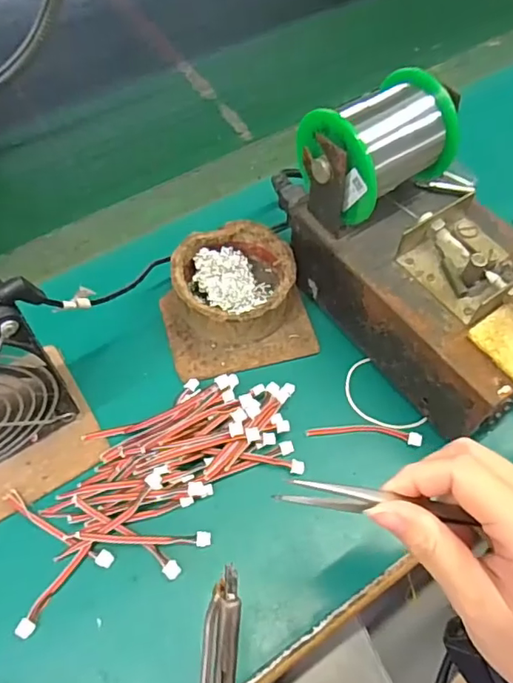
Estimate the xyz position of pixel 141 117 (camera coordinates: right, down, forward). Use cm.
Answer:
(-11.0, -21.4, 52.5)

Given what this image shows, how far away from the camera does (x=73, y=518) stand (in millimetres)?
316

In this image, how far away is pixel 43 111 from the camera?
534 millimetres

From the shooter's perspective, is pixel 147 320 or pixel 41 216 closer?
pixel 147 320

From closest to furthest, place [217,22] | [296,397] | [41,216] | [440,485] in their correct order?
[440,485] → [296,397] → [41,216] → [217,22]

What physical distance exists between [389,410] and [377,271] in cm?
9.5

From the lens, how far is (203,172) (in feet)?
1.578

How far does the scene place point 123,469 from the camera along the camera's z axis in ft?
1.098

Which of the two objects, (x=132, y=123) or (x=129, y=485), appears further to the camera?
(x=132, y=123)

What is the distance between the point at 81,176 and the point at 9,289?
0.841ft

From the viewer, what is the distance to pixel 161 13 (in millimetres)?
614

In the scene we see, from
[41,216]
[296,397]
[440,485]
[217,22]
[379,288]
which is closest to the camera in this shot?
[440,485]

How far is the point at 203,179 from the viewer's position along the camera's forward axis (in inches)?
18.70

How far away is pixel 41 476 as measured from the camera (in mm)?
335

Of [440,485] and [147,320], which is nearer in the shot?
[440,485]

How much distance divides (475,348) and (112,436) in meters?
0.229

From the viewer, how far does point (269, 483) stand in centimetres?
33.4

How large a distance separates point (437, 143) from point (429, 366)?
0.449ft

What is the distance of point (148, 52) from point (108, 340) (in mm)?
342

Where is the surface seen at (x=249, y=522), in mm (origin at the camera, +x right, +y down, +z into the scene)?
(-4, 109, 323)

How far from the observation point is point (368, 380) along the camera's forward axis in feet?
1.235

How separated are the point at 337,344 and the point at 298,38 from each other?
16.09 inches

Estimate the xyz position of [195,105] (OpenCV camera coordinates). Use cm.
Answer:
(-6.0, -23.0, 53.6)
